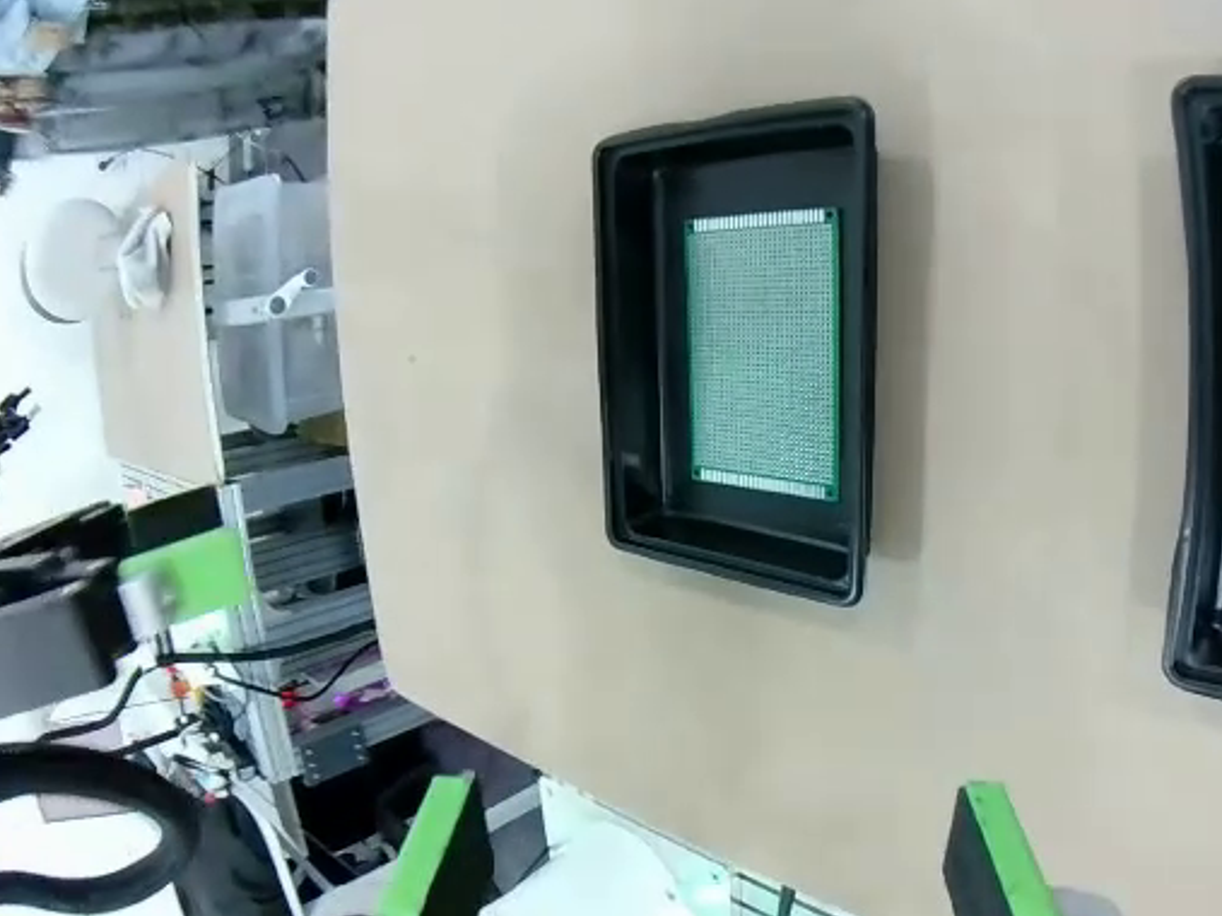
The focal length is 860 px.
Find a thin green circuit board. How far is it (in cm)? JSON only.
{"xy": [762, 271], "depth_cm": 34.8}
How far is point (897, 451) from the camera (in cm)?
33.2
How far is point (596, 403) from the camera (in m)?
0.437
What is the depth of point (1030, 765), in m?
0.324
